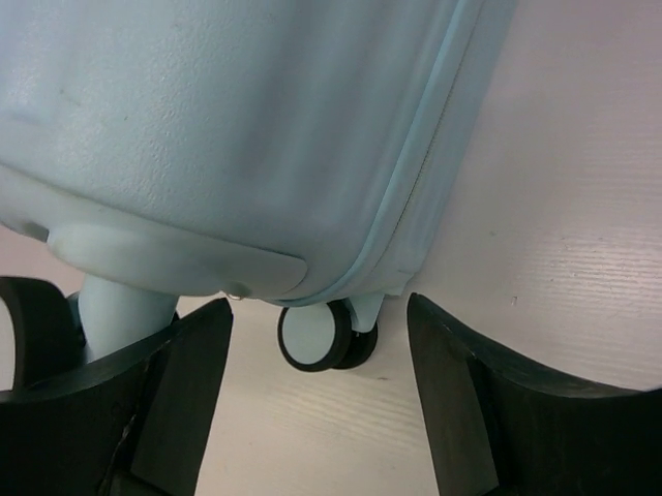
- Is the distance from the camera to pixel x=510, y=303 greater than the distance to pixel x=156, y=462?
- yep
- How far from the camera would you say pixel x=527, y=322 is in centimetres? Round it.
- ~25 centimetres
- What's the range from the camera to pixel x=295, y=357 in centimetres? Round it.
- ~26 centimetres
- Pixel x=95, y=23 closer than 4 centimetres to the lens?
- nope
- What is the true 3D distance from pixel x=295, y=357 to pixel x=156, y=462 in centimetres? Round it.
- ~18 centimetres
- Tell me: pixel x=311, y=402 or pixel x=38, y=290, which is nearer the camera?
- pixel x=38, y=290
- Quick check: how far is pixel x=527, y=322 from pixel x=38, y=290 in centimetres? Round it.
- ~25 centimetres
